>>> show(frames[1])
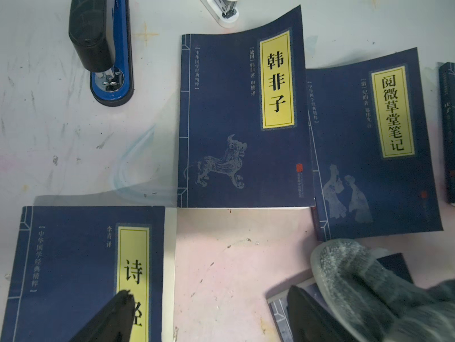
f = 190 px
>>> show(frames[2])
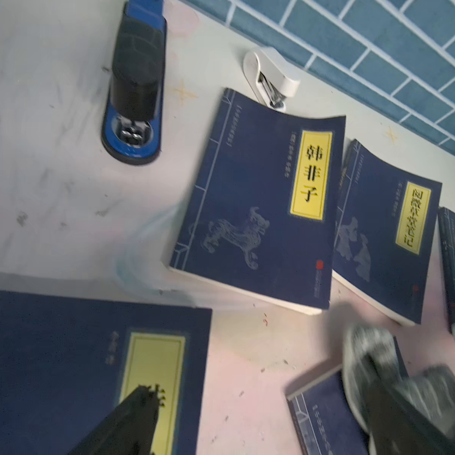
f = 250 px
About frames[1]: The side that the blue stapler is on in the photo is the left.
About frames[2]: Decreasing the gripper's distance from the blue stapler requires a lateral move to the left.
